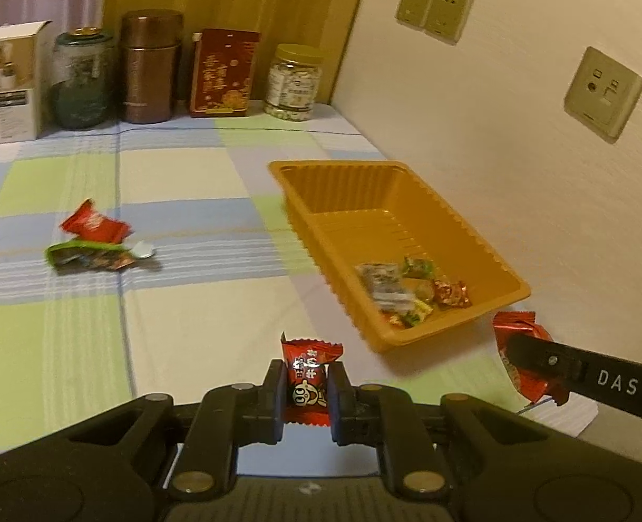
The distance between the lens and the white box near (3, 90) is 41.7cm.
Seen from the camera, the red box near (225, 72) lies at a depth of 62.0cm.
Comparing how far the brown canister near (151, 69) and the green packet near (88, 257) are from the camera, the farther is the brown canister.
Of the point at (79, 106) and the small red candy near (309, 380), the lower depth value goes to the small red candy near (309, 380).
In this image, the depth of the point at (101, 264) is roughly 34.7cm.
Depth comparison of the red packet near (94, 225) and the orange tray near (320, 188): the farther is the orange tray.
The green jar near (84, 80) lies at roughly 50.1cm from the camera.
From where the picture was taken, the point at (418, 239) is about 51.7cm away.
